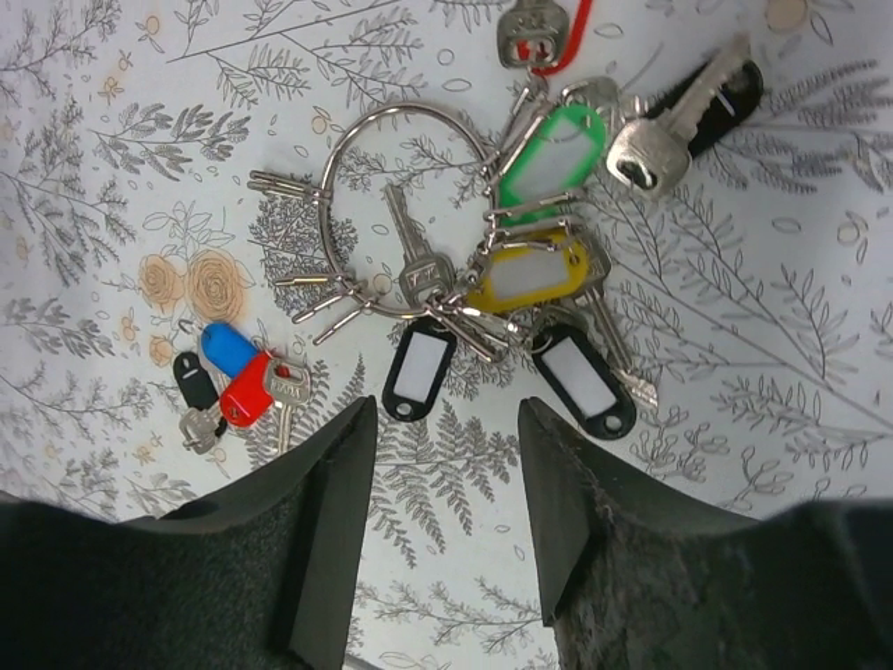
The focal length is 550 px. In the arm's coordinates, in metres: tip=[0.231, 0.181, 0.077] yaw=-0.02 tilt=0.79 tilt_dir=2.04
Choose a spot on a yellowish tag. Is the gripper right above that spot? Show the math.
Yellowish tag: pixel (525, 278)
Going straight down, the gripper lands at: (528, 357)
Gap right in the picture ~ -0.001 m
Gap up in the picture ~ 0.030 m
Picture right, in the arm's axes = (cos(yaw), sin(yaw)) = (cos(-0.02), sin(-0.02)) = (1.000, -0.020)
Picture up, in the arm's axes = (-sin(yaw), cos(yaw)) = (0.020, 1.000)
Move = gap right * picture right + gap up * picture up = -0.001 * (1.000, -0.020) + 0.030 * (0.020, 1.000) = (0.000, 0.030) m
Goal = tip + move = (0.231, 0.181) + (0.000, 0.030) = (0.231, 0.211) m
Distance to move = sqrt(0.000**2 + 0.030**2) = 0.030 m
Lined up (within 0.02 m)? 0.030 >= 0.02, so no
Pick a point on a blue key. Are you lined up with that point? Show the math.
Blue key: pixel (228, 349)
Going straight down, the gripper lands at: (528, 357)
Gap right in the picture ~ -0.152 m
Gap up in the picture ~ -0.010 m
Picture right, in the arm's axes = (cos(yaw), sin(yaw)) = (cos(-0.02), sin(-0.02)) = (1.000, -0.020)
Picture up, in the arm's axes = (-sin(yaw), cos(yaw)) = (0.020, 1.000)
Move = gap right * picture right + gap up * picture up = -0.152 * (1.000, -0.020) + (-0.010) * (0.020, 1.000) = (-0.152, -0.007) m
Goal = tip + move = (0.231, 0.181) + (-0.152, -0.007) = (0.079, 0.174) m
Distance to move = sqrt((-0.152)**2 + (-0.007)**2) = 0.152 m
Lined up (within 0.02 m)? 0.152 >= 0.02, so no
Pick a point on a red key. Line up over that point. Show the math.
Red key: pixel (246, 398)
Going straight down, the gripper lands at: (528, 357)
Gap right in the picture ~ -0.141 m
Gap up in the picture ~ -0.034 m
Picture right, in the arm's axes = (cos(yaw), sin(yaw)) = (cos(-0.02), sin(-0.02)) = (1.000, -0.020)
Picture up, in the arm's axes = (-sin(yaw), cos(yaw)) = (0.020, 1.000)
Move = gap right * picture right + gap up * picture up = -0.141 * (1.000, -0.020) + (-0.034) * (0.020, 1.000) = (-0.142, -0.031) m
Goal = tip + move = (0.231, 0.181) + (-0.142, -0.031) = (0.089, 0.150) m
Distance to move = sqrt((-0.142)**2 + (-0.031)**2) = 0.145 m
Lined up before the move (within 0.02 m)? 0.145 >= 0.02, so no
